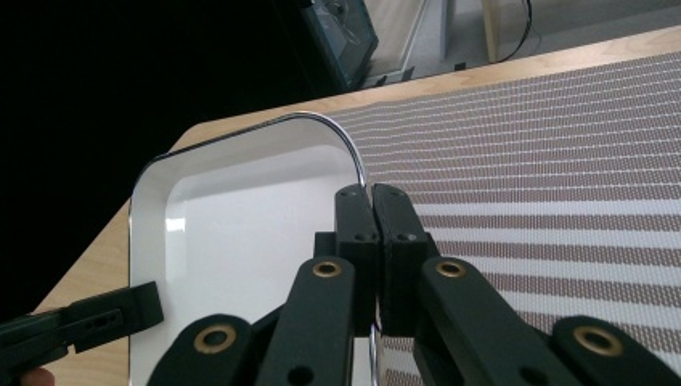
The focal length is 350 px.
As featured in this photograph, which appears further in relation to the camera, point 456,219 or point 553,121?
point 553,121

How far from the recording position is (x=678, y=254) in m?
0.183

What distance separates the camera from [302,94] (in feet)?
4.624

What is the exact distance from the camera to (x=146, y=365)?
176 millimetres

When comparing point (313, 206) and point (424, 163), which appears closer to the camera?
point (313, 206)

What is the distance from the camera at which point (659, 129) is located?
0.236 meters

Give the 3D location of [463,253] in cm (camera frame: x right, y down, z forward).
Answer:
(8.3, 4.1, 23.4)

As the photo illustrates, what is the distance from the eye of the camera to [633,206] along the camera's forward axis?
0.208 meters

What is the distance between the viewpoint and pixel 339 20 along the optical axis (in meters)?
1.773

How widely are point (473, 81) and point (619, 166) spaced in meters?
0.169

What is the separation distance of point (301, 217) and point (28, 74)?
3.622 feet

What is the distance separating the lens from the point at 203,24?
1.199m

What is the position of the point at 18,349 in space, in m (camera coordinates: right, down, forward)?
(-0.127, 0.062, 0.138)

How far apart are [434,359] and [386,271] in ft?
0.067

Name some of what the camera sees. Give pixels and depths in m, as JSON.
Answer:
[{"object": "tray", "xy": [240, 225], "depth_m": 0.178}, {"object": "mat", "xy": [546, 161], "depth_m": 0.255}]

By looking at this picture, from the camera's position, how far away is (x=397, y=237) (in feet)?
0.257

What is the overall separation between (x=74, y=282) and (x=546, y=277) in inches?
19.26

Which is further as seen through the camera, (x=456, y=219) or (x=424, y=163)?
(x=424, y=163)
